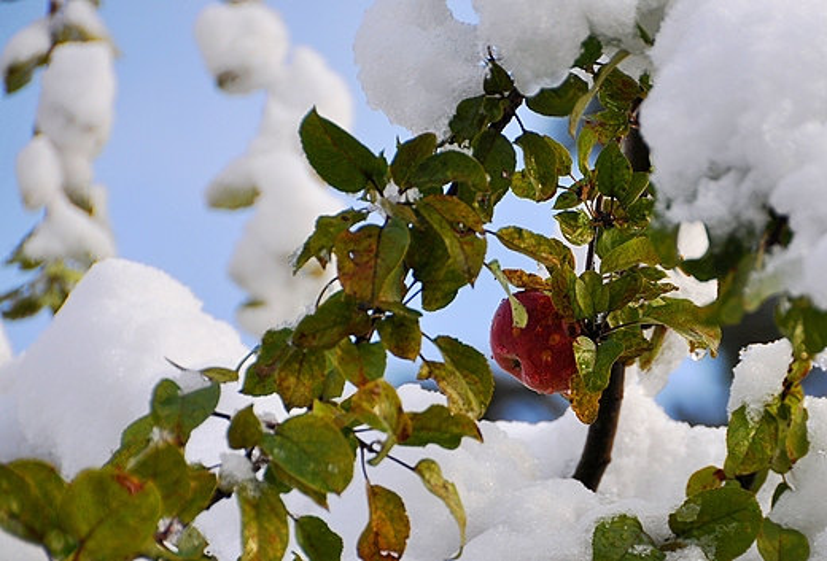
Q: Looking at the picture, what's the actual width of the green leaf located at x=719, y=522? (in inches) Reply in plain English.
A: I'd say 1.6 inches.
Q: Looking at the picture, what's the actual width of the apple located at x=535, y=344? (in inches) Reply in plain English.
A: I'd say 2.5 inches.
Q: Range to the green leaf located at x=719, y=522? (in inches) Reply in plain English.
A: Close to 29.8 inches.
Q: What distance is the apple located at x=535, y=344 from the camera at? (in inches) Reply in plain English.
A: Its depth is about 36.5 inches.
